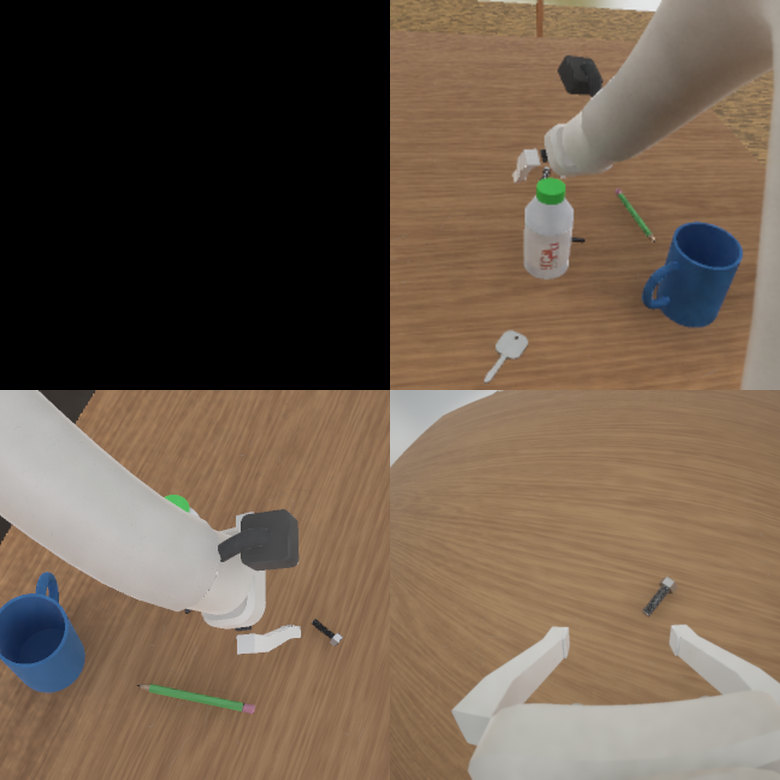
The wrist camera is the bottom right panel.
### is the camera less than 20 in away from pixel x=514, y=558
Yes

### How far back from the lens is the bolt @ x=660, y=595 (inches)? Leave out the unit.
7

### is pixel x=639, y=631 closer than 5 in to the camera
No

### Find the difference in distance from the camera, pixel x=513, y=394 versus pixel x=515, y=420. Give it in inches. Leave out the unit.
6

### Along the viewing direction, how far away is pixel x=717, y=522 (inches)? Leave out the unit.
8

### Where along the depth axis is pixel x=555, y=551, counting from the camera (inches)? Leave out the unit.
9

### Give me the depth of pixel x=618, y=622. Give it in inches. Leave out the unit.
7

